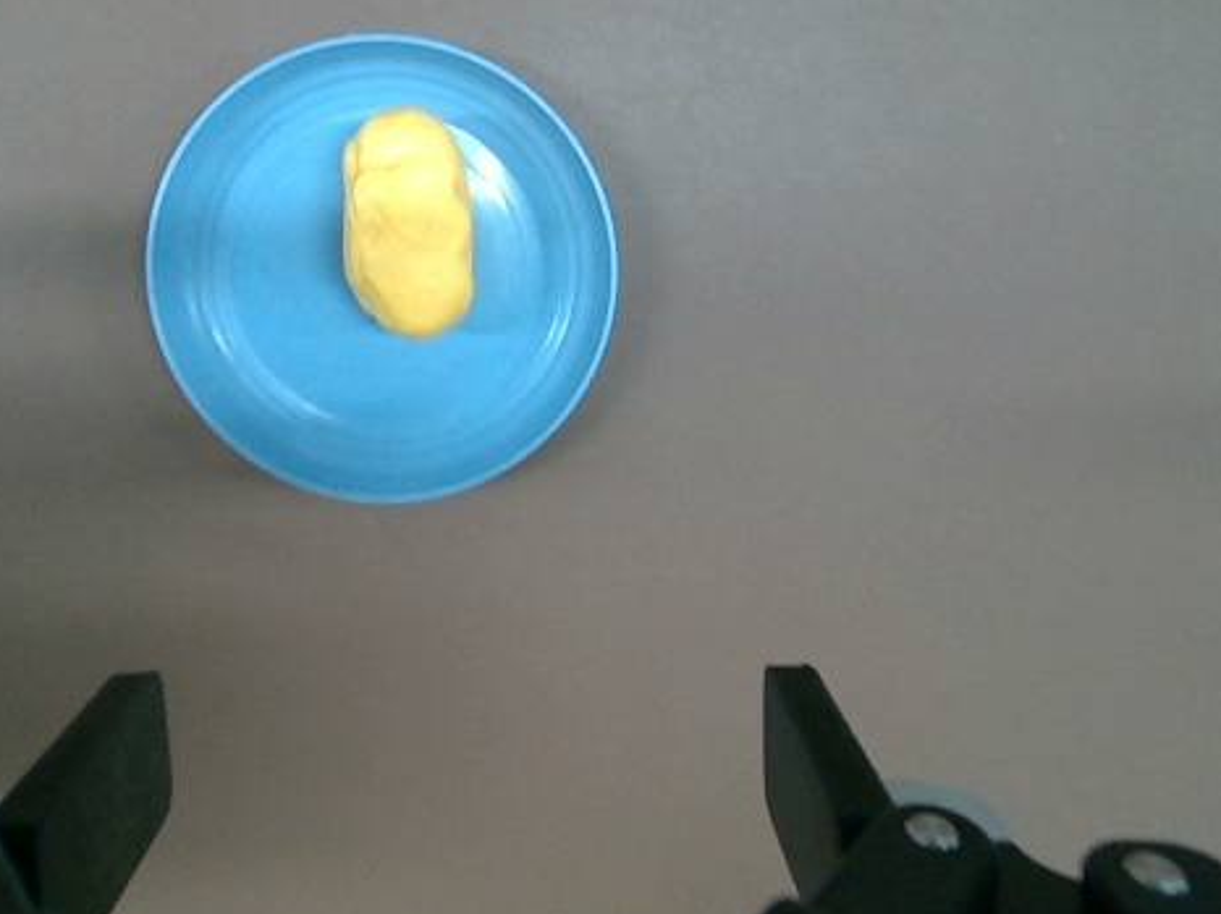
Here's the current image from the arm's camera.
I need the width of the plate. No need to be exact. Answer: 8 inches
